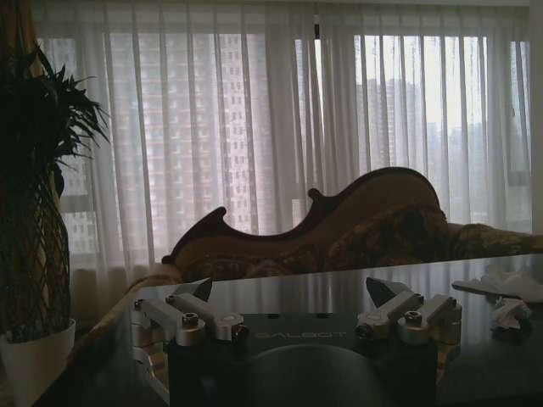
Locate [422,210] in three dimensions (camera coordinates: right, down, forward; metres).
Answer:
(0.806, 0.021, 1.794)

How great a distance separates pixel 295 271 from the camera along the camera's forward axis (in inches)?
67.70

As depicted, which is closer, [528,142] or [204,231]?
[204,231]

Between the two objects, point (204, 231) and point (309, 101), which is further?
point (309, 101)

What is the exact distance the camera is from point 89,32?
91.66 inches

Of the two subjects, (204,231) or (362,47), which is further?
(362,47)

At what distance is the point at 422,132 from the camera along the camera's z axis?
2.72 m

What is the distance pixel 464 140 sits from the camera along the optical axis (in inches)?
108.68

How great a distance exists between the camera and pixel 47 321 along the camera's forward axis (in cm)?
172.6

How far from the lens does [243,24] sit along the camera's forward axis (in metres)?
2.46

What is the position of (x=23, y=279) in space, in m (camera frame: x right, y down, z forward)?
(-1.256, 0.367, 1.673)

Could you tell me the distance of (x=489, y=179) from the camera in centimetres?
281.0

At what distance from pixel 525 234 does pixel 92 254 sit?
261.1cm

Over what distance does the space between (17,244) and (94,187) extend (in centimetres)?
80.8

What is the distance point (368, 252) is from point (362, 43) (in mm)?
1782

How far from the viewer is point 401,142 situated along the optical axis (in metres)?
2.70

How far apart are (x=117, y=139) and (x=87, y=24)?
81.9 cm

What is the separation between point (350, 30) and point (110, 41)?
1792mm

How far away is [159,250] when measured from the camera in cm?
244.7

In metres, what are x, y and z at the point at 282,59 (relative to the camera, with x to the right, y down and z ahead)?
(0.080, -1.111, 2.518)

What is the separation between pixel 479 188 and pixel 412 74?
43.77 inches
